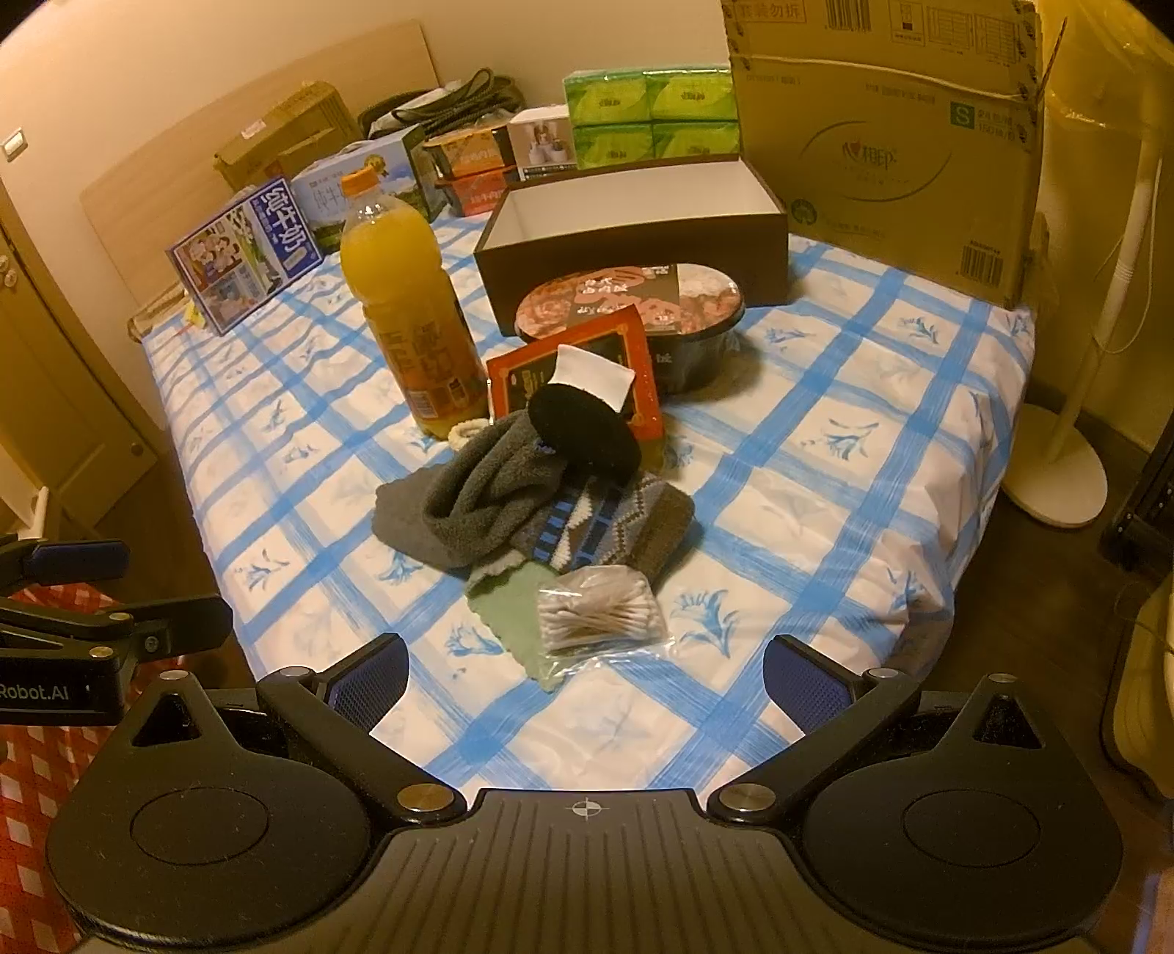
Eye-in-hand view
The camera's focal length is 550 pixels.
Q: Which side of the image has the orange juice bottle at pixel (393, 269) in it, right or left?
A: left
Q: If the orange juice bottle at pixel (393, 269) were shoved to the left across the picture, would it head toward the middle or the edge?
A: the edge
